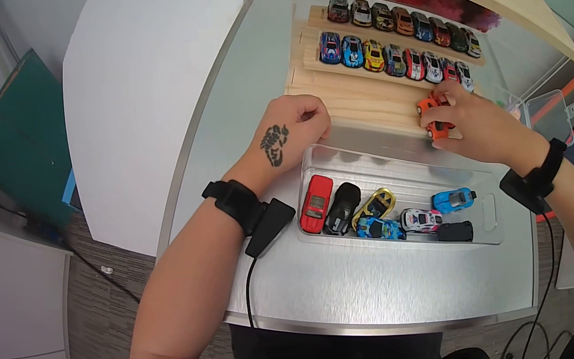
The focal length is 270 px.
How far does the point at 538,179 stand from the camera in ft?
0.656

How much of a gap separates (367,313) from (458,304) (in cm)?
13.7

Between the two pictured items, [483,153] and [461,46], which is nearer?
[483,153]

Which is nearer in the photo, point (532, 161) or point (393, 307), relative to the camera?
point (532, 161)

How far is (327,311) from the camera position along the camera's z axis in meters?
0.292

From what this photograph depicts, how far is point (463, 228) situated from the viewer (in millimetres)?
301

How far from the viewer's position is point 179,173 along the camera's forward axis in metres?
0.347

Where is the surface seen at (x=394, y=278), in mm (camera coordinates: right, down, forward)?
(131, 125, 303)

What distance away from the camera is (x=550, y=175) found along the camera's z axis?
18.5cm

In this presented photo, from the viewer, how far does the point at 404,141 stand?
14.61 inches

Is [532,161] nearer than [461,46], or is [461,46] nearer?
[532,161]

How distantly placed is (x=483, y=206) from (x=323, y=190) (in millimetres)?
231

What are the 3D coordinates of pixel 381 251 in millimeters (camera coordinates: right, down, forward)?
(117, 90, 314)

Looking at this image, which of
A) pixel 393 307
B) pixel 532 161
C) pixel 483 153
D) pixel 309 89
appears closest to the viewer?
pixel 532 161

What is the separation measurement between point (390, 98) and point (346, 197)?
6.90 inches

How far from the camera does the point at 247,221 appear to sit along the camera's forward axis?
0.950 ft

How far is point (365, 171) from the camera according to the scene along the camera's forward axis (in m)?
0.348

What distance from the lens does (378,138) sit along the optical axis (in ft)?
1.186

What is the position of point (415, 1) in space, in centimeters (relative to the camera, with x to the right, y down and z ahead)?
(17.2, -26.0, 29.1)

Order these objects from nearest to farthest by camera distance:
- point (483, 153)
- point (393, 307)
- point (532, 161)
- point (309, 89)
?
point (532, 161), point (483, 153), point (393, 307), point (309, 89)

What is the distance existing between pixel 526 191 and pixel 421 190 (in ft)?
0.495

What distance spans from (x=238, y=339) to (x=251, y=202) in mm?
273

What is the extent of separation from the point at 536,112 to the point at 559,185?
79.3cm
